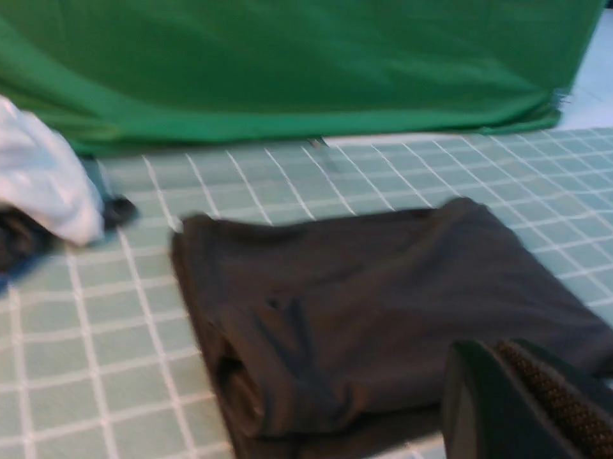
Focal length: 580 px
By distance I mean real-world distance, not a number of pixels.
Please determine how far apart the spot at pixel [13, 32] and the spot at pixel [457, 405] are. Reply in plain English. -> The vector from the spot at pixel [13, 32] to the spot at pixel [457, 405] has a length of 23.4in.
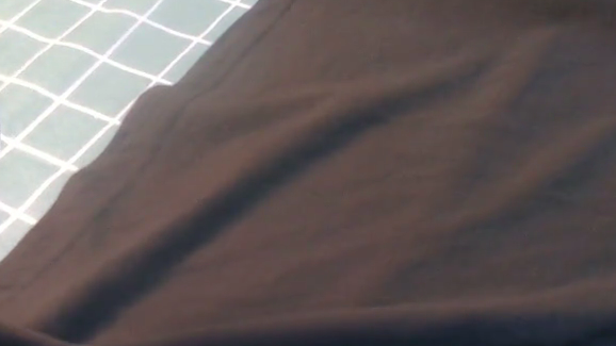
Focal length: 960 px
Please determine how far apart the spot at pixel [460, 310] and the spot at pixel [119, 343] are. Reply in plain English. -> The vector from the spot at pixel [460, 310] to the spot at pixel [119, 343] has a length of 6.7in.
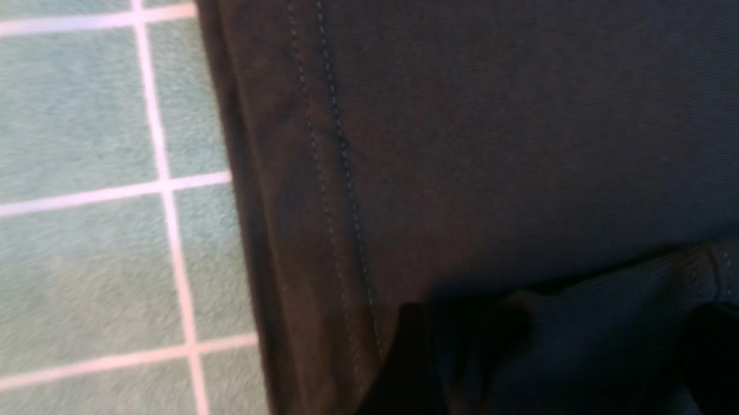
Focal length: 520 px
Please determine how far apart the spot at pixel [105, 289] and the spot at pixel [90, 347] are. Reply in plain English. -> The vector from the spot at pixel [105, 289] to the spot at pixel [90, 347] has a length of 0.6in.
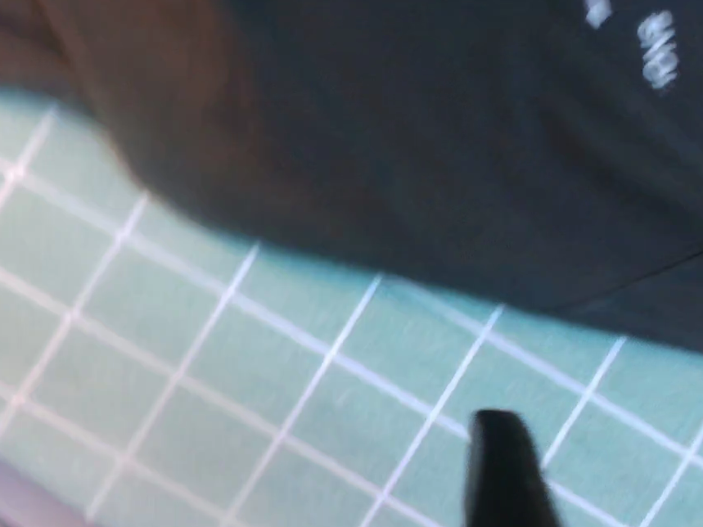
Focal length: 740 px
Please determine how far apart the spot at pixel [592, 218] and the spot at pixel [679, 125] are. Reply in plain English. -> The vector from the spot at pixel [592, 218] to the spot at pixel [679, 125] has a length of 1.9in.
